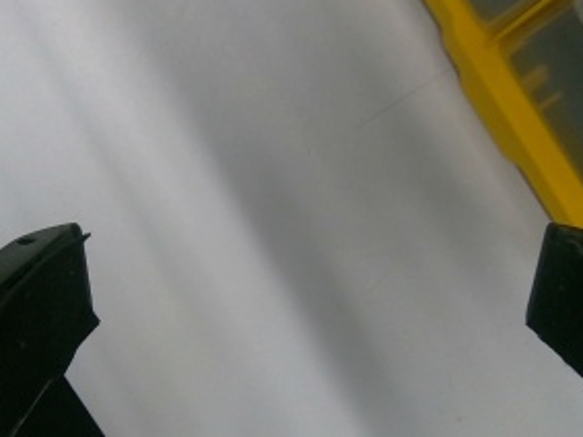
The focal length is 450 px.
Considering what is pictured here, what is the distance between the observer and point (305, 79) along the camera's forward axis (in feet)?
0.839

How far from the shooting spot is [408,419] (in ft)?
0.854

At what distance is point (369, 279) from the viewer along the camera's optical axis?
0.259 m

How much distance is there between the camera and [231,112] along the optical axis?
0.824 ft

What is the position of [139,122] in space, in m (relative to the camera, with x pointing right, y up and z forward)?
(-0.085, 0.053, 0.246)

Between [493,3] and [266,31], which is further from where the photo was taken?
[266,31]

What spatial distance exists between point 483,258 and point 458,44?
0.120m

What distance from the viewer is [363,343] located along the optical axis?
0.258m

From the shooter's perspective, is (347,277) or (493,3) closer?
(493,3)

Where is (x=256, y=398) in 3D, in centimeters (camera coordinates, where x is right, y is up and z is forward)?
(-2.0, -10.3, 25.2)

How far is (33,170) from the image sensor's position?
0.239 m

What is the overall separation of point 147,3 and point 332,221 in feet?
0.525

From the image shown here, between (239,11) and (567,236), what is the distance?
222 mm

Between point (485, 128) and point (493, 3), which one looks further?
point (485, 128)

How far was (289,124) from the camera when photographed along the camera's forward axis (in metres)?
0.255

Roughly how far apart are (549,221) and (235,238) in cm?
18.3

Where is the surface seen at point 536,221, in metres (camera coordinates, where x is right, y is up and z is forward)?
(0.143, -0.002, 0.268)

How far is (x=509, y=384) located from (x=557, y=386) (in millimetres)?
29

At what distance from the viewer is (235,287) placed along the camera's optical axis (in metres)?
0.251

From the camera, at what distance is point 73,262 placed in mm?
80

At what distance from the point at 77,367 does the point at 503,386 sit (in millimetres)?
245
